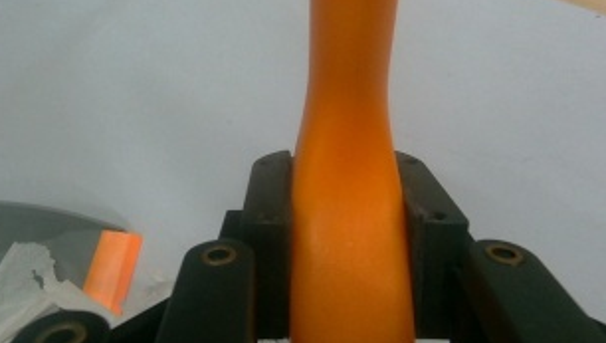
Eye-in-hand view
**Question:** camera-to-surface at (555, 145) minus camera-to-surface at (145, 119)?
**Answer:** -0.037 m

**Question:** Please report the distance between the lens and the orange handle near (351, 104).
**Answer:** 0.101 m

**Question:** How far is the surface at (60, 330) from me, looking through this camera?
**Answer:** 0.059 m

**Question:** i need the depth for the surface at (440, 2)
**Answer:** 0.225 m

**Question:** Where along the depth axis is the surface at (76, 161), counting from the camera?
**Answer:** 0.211 m

